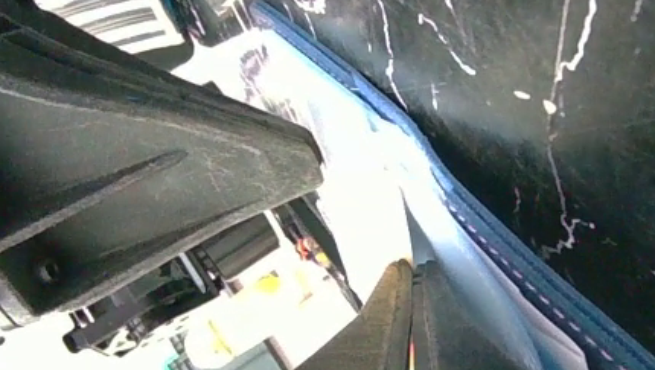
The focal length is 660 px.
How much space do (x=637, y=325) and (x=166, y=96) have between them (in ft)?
0.398

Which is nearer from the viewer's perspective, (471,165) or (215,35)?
(471,165)

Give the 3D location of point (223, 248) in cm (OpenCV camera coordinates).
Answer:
(-6.6, 4.2, 44.4)

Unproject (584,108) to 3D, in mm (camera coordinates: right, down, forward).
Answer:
(29, -9, 71)

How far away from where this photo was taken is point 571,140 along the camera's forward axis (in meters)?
0.077

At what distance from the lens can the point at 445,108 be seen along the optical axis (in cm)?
10.8

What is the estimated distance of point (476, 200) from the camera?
0.393 feet

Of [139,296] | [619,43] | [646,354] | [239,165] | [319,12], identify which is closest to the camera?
[619,43]

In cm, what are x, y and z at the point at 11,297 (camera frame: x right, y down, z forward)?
(-7.5, 2.7, 16.9)

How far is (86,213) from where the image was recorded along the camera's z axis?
17.6 centimetres

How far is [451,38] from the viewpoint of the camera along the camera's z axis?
0.301 feet

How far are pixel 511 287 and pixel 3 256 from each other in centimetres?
12.1

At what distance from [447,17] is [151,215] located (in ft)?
0.370

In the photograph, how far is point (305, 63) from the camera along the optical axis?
0.160 metres

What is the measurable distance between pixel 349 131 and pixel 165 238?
0.194ft

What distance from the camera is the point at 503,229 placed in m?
0.110

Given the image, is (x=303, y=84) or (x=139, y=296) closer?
(x=303, y=84)

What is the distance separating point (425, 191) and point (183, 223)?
7.8cm

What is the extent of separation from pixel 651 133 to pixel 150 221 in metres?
0.141

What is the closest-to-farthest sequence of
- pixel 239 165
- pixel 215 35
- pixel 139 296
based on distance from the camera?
pixel 239 165, pixel 215 35, pixel 139 296

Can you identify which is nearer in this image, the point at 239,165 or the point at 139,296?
the point at 239,165

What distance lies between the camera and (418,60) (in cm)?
10.7

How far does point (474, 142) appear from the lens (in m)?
0.106
